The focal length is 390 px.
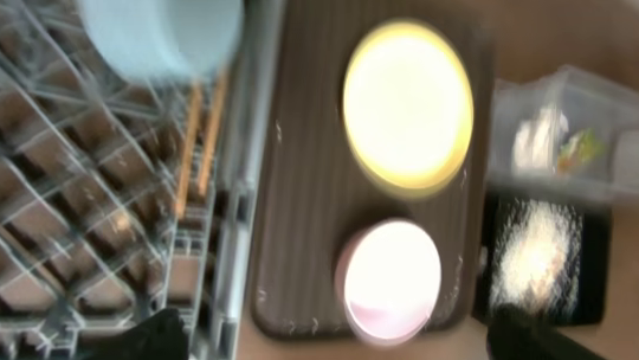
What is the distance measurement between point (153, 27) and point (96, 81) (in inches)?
4.14

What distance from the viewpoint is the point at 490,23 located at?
51.8 cm

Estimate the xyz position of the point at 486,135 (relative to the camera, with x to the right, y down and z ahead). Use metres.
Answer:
(0.220, -0.058, 0.498)

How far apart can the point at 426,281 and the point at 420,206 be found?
8.8 cm

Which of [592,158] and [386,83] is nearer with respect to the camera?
[386,83]

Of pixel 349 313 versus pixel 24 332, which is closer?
pixel 24 332

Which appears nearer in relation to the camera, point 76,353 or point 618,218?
point 76,353

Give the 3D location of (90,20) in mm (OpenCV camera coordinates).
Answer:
(-138, -96, 237)

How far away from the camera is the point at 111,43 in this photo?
0.244m

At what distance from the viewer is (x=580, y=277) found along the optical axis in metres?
0.602

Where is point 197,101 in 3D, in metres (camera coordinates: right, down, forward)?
(-0.105, -0.067, 0.335)

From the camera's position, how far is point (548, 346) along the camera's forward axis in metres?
0.069

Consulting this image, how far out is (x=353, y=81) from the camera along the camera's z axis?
0.410 m

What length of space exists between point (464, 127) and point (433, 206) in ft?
0.344

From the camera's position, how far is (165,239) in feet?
1.086

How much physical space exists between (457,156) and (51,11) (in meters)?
0.418

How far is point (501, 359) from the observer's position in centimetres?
8.8

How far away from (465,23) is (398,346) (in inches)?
16.23

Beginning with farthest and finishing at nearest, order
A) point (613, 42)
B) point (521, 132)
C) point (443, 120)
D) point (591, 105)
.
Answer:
point (613, 42) → point (591, 105) → point (521, 132) → point (443, 120)

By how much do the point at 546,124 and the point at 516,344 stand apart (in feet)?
1.699

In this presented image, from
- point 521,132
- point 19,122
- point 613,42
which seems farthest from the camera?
point 613,42

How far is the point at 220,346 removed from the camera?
272 mm

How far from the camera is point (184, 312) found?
0.332 m
